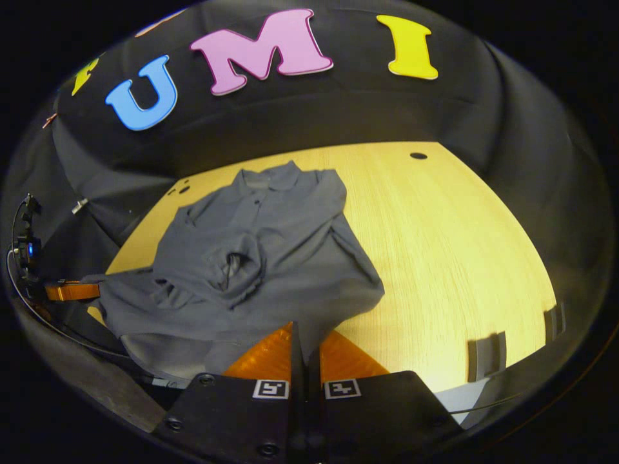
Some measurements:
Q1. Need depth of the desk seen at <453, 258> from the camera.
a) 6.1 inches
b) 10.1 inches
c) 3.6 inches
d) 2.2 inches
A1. b) 10.1 inches

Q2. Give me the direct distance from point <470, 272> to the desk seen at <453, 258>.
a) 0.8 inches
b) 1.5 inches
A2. b) 1.5 inches

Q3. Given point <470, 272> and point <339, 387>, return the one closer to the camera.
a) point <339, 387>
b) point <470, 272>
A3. a) point <339, 387>

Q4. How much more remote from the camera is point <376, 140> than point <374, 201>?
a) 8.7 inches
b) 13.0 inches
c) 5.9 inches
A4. a) 8.7 inches

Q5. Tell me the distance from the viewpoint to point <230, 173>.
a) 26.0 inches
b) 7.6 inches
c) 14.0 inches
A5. a) 26.0 inches

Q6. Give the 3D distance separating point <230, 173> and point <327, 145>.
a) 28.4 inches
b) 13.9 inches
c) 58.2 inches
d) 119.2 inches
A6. b) 13.9 inches

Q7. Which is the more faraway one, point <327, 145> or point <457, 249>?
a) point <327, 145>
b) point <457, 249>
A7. a) point <327, 145>

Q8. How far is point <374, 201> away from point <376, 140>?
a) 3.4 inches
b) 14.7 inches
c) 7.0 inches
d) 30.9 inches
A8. b) 14.7 inches

